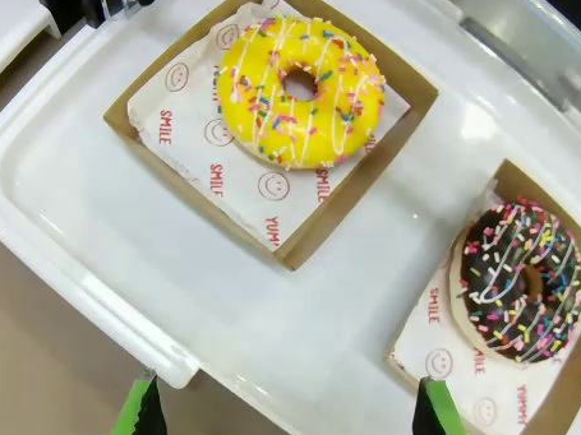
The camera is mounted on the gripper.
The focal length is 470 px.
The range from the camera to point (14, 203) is 0.215 m.
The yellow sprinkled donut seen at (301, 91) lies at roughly 0.248 m from the camera.
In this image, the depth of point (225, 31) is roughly 0.260 m.
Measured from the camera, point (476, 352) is 0.225 m away.
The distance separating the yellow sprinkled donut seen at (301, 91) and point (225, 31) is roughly 0.062 m.
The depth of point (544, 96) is 0.271 m.
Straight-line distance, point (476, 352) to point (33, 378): 0.227 m.
